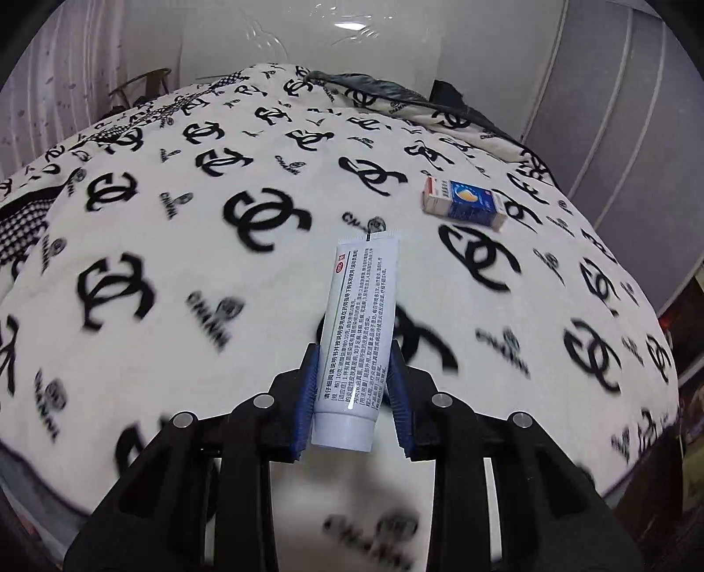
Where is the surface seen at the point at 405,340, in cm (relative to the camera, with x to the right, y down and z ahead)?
(4.0, 4.3, 20.9)

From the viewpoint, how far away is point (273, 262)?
242mm

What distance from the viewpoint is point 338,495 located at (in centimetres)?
12.3

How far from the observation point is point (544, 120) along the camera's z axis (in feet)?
5.288

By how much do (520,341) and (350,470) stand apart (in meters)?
0.198

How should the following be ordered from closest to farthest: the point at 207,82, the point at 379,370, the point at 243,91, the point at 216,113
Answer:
1. the point at 379,370
2. the point at 216,113
3. the point at 243,91
4. the point at 207,82

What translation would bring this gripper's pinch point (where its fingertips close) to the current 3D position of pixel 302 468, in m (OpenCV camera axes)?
(-0.030, 0.073, 0.001)

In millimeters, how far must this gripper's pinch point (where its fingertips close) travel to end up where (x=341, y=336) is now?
17

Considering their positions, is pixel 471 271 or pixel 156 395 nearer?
pixel 156 395

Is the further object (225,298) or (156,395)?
(225,298)

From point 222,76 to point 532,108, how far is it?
256.3 centimetres

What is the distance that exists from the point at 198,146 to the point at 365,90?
0.559 metres

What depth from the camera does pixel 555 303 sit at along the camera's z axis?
0.267m

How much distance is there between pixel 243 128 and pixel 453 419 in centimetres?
63.2

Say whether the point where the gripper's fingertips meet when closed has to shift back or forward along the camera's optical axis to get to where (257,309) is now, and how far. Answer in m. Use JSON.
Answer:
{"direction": "forward", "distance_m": 0.075}

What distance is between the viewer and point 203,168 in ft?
1.135

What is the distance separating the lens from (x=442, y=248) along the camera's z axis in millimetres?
295

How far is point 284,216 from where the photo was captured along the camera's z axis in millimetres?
288

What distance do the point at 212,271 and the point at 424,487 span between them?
242 millimetres

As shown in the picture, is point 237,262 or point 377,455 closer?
point 377,455

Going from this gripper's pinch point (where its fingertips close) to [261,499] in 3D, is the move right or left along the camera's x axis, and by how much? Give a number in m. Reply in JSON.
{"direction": "left", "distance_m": 0.020}

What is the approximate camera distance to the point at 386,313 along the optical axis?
4.90 inches

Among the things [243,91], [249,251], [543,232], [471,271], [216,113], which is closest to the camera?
[249,251]

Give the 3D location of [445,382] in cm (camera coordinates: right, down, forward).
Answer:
(7.0, 7.3, 18.9)

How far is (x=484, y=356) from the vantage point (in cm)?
21.0

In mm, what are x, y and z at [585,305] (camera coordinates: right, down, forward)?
(323, 27, 274)
